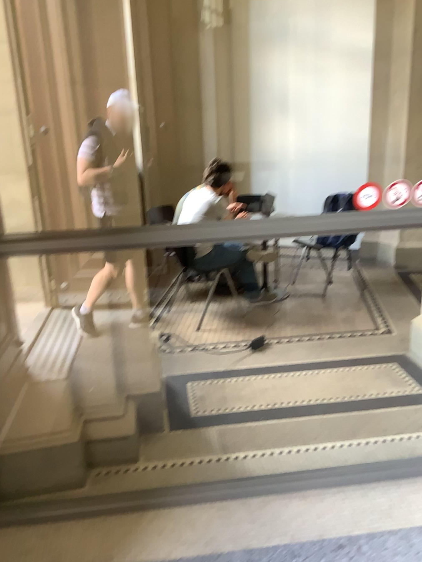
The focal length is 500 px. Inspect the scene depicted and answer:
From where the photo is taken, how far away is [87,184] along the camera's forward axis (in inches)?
83.2

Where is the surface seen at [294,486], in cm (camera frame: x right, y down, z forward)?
(36, 89, 215)

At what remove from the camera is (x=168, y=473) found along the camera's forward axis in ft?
7.50

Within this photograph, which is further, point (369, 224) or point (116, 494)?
point (116, 494)

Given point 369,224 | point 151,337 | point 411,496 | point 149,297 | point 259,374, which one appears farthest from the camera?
point 149,297

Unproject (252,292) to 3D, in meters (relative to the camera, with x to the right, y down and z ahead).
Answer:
(0.35, 0.10, 4.30)

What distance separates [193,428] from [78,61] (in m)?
1.84

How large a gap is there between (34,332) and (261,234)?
1.01 meters

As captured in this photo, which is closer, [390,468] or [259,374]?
[390,468]

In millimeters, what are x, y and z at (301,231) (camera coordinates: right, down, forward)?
(325, -177, 1794)

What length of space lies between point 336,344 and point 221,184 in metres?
1.50

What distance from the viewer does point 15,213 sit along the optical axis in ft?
6.27

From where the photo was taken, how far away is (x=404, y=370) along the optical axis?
3180mm

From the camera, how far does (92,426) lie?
2332 millimetres

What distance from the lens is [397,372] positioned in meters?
3.15

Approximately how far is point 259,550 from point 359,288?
10.5 ft

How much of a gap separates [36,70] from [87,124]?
0.29m

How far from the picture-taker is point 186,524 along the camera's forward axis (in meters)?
1.98

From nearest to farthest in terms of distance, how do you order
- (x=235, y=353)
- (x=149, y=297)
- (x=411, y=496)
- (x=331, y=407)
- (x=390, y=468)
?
(x=411, y=496) → (x=390, y=468) → (x=331, y=407) → (x=235, y=353) → (x=149, y=297)

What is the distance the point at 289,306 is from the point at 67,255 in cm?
254

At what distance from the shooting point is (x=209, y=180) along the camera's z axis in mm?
3931

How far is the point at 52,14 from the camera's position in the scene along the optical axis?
6.17 feet

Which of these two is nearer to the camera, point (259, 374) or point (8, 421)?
point (8, 421)
